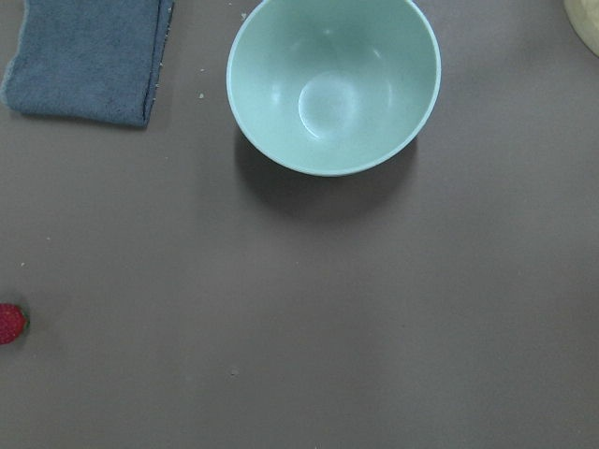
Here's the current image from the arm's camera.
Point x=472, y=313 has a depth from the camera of 29.8 cm.
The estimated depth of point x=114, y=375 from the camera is 32.2 cm.
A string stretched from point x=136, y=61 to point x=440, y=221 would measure 26.2 cm.
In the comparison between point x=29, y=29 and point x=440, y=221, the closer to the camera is point x=440, y=221.
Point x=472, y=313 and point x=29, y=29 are 41.3 cm apart.
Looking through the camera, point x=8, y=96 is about 34.3 cm away.
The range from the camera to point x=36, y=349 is 33.1 cm.
